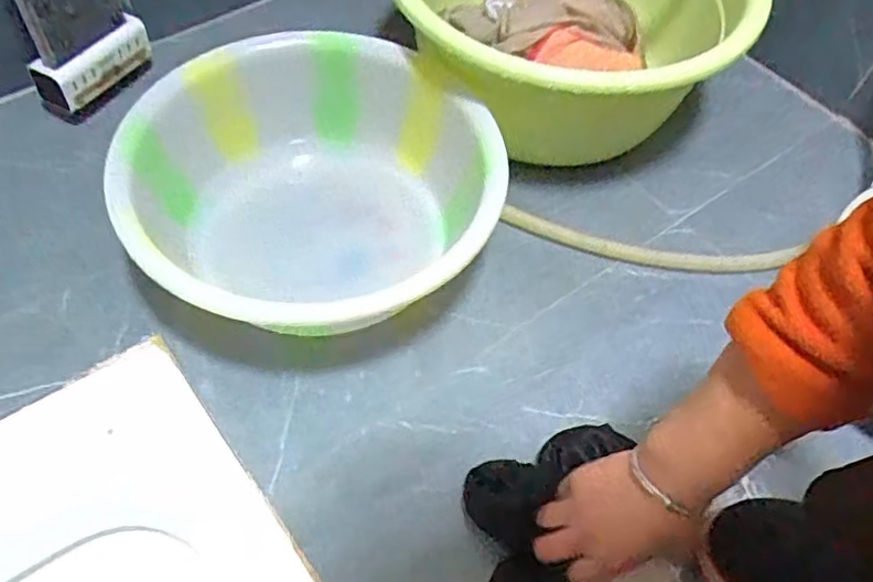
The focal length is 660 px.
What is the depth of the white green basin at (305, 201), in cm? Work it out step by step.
Edges: (102, 183), (509, 183)
Physical size: about 39.7 cm
Size in pixels = 509 - 102 = 407 px
Distance from the camera = focal length * physical size / size in pixels = 660 * 39.7 / 407 = 64.4 cm
